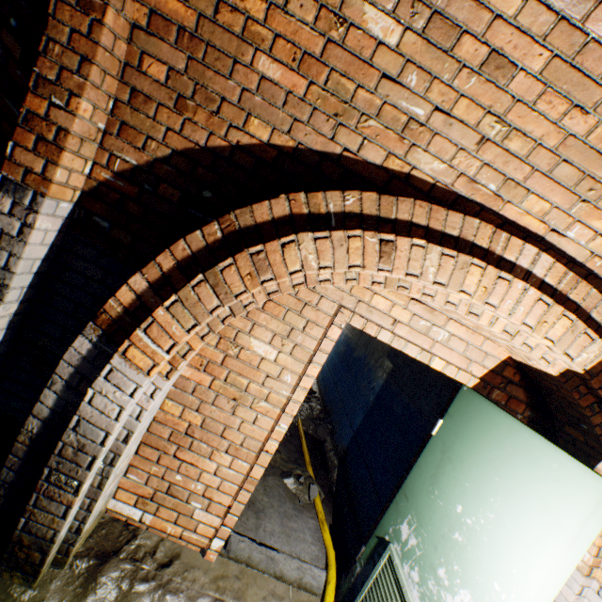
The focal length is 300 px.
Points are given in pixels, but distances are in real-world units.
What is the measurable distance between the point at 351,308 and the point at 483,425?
1139 mm

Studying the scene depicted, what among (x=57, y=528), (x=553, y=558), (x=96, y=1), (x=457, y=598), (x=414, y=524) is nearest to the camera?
(x=553, y=558)

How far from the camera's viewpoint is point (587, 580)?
203cm

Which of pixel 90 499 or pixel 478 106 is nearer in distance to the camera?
pixel 478 106

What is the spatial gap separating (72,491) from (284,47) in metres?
2.63

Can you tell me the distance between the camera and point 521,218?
1714 millimetres

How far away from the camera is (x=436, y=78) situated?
4.78 ft

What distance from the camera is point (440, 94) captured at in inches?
58.6

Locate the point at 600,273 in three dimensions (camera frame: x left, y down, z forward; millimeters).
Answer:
(-1781, -165, 1789)

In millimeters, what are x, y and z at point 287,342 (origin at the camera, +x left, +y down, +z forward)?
(97, 299, 2150)

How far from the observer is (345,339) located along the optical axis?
678cm

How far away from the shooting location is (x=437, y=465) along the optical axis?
84.6 inches

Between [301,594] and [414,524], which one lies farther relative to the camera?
[301,594]

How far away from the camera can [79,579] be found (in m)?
1.85

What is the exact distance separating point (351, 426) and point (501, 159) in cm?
389

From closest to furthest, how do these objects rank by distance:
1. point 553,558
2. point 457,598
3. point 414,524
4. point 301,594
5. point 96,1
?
point 553,558 → point 96,1 → point 457,598 → point 414,524 → point 301,594

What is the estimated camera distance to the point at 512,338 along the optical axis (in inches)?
70.7

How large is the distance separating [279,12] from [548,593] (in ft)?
9.46

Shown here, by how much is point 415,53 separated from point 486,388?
2187 mm

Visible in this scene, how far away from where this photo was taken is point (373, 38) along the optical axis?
1.42 meters

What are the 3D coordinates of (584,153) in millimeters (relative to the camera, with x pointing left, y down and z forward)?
(-1416, -735, 1503)

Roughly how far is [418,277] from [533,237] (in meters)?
0.77
